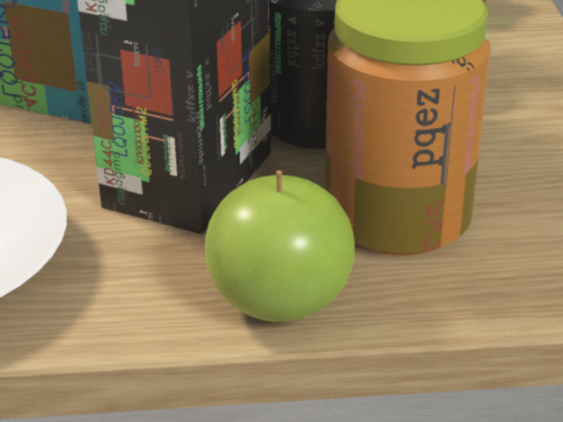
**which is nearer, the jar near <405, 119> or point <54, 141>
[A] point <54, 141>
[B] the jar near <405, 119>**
B

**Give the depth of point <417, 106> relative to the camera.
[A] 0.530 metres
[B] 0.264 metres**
A

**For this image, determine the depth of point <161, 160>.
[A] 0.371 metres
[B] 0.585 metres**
B

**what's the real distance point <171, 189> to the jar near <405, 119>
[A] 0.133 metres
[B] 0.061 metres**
A

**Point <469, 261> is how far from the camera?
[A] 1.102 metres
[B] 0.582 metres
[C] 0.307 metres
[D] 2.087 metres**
B

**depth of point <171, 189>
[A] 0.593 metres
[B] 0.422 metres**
A

